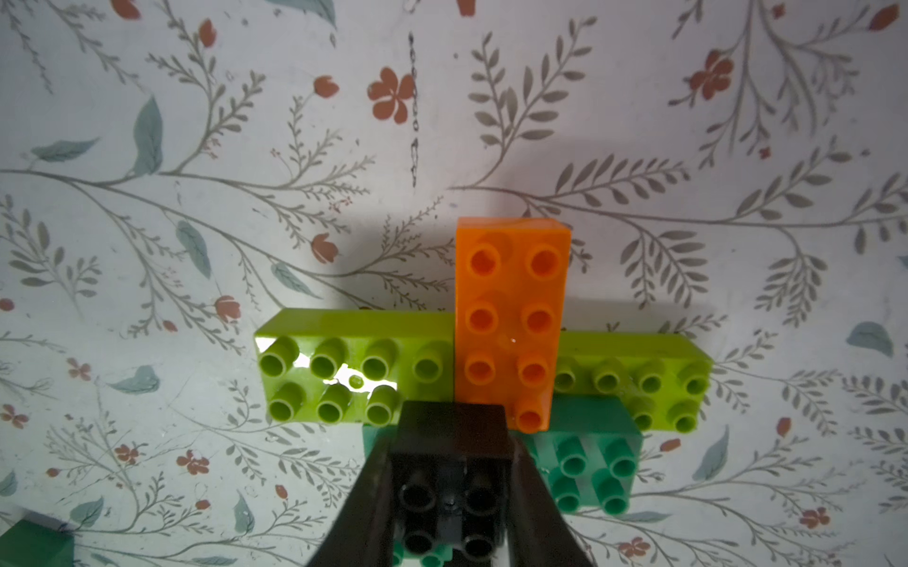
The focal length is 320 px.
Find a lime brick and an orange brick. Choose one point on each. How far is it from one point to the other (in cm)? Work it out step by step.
Lime brick: at (342, 363), depth ≈ 10.2 cm
Orange brick: at (512, 253), depth ≈ 8.9 cm
Gap in the image plane ≈ 6.2 cm
Depth gap = 10.2 − 8.9 = 1.3 cm
Distance = √(gap in the image plane² + depth gap²) = √(6.2² + 1.3²) = 6.3 cm
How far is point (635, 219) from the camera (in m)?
0.122
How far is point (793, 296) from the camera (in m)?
0.129
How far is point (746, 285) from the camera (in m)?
0.128
